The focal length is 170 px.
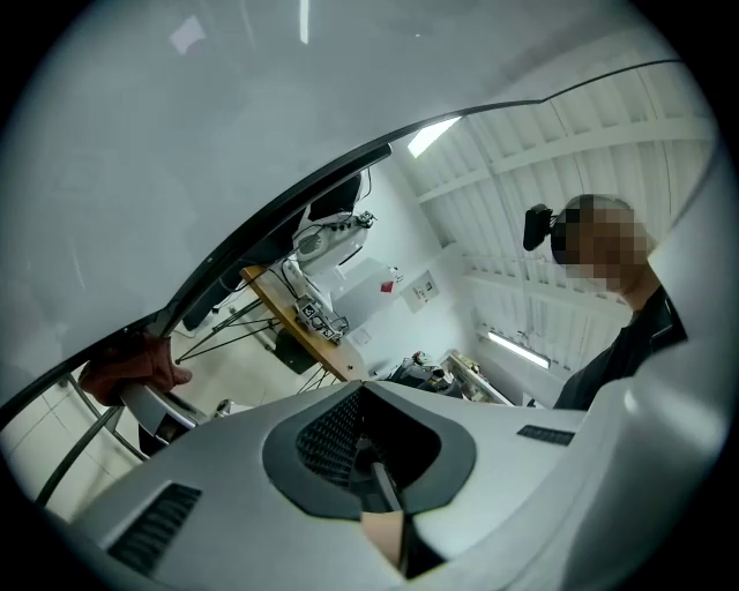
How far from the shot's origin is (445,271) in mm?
2686

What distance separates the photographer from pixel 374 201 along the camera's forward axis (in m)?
2.287

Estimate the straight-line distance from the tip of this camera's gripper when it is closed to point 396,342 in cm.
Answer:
280.9

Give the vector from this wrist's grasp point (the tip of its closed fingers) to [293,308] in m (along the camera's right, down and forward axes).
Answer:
(-0.346, 0.022, 0.691)

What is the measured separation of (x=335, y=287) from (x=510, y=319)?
292.2 centimetres

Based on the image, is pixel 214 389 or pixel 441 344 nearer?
pixel 214 389

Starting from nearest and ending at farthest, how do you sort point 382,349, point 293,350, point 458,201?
point 293,350
point 458,201
point 382,349

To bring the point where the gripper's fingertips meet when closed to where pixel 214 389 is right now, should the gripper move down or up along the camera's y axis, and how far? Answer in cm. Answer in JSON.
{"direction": "down", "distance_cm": 53.5}

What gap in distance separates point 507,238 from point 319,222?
2141 millimetres

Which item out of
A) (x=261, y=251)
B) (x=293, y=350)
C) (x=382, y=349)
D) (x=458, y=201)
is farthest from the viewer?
(x=382, y=349)

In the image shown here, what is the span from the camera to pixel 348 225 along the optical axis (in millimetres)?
819

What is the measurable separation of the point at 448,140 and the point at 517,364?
387.0 centimetres

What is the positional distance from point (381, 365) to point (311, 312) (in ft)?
7.969

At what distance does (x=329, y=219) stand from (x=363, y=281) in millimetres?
1266

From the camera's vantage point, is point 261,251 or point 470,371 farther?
point 470,371

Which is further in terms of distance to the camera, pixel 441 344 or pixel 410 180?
pixel 441 344

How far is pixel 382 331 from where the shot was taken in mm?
2639

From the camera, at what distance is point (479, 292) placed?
2842 mm

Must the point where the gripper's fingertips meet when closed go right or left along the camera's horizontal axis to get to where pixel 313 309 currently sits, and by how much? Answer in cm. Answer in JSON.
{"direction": "left", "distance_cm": 22.6}

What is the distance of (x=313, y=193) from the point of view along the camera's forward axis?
6.80 inches

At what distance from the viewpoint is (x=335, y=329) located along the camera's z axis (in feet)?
3.143

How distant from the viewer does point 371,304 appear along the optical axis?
6.984ft

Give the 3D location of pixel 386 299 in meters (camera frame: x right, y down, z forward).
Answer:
(0.271, 0.081, 2.166)

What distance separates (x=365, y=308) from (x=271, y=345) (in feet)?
3.706

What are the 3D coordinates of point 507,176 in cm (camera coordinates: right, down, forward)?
(136.4, -112.0, 120.1)

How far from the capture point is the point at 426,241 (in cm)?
262.6

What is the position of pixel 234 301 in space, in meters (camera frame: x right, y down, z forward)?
(-1.285, 0.088, 1.504)
